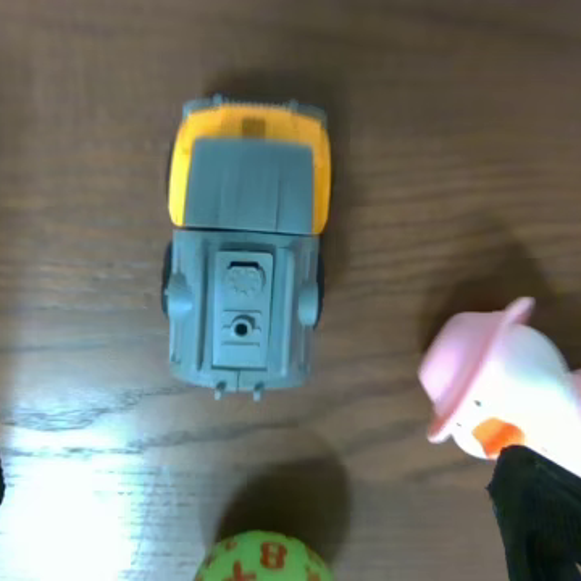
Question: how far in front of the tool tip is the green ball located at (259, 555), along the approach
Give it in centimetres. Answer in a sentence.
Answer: The green ball located at (259, 555) lies ahead of the gripper tips, along the gripper axis, by 7.0 centimetres.

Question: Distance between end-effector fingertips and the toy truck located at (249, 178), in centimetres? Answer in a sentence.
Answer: The separation between the fingertips and the toy truck located at (249, 178) measures 9.7 centimetres.

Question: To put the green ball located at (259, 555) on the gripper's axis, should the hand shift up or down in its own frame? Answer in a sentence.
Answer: To aim directly at the green ball located at (259, 555), the end effector must shift, in its own frame, down.

